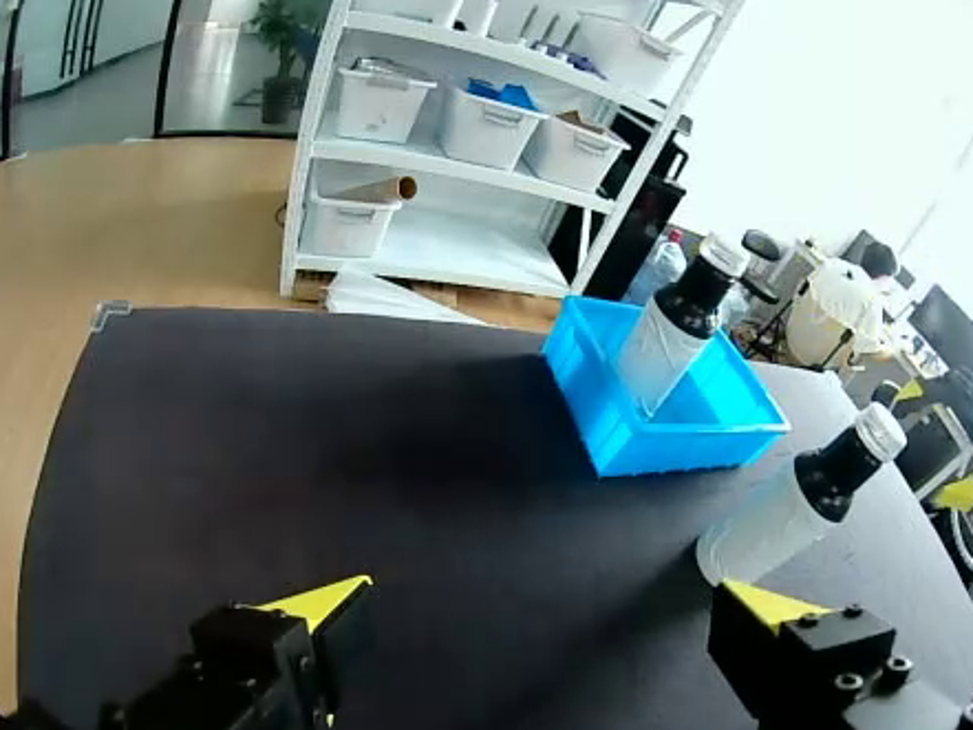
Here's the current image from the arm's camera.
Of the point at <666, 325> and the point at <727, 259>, the point at <727, 259> is higher.
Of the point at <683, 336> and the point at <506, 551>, the point at <683, 336> is higher.
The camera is 27.4 cm above the table.
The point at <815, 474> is 13.1 cm above the table.
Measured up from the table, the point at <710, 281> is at 16.8 cm.
